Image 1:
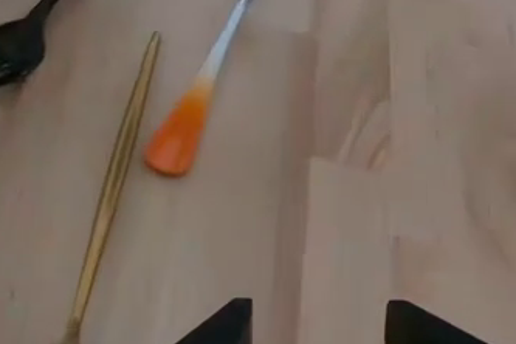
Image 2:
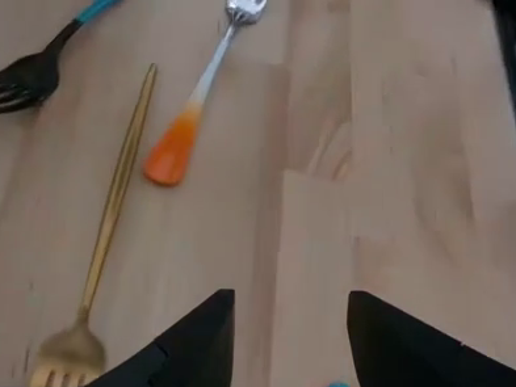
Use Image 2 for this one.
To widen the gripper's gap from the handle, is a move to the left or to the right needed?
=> right
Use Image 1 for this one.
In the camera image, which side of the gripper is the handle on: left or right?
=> left
